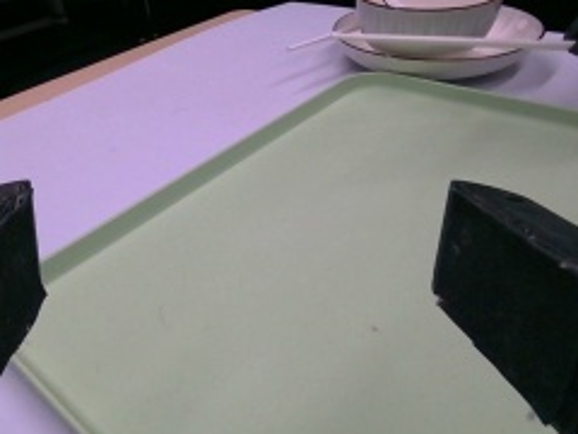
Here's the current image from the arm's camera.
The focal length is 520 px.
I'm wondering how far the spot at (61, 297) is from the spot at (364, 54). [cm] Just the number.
33.1
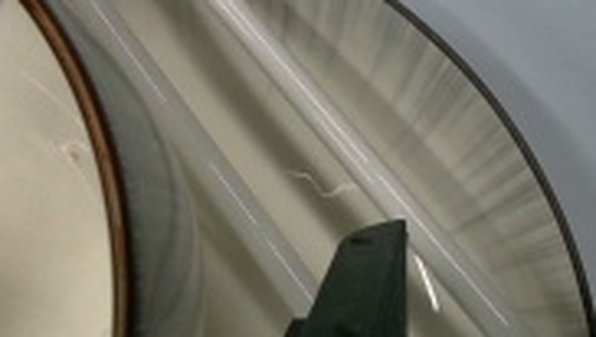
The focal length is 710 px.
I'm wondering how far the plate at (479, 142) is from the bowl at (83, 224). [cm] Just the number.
7.5
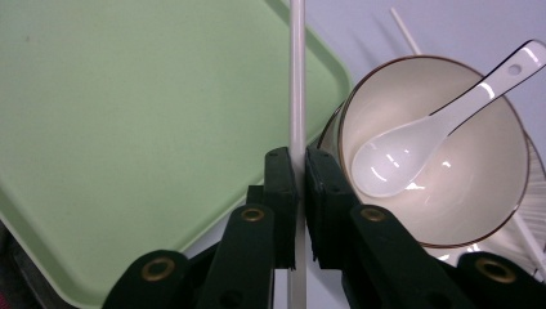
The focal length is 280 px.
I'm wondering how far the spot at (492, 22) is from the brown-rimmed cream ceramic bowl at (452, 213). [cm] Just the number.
20.9
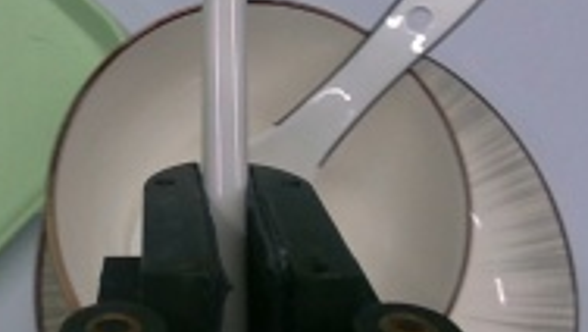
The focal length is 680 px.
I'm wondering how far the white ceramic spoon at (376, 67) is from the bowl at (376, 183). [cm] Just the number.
3.9
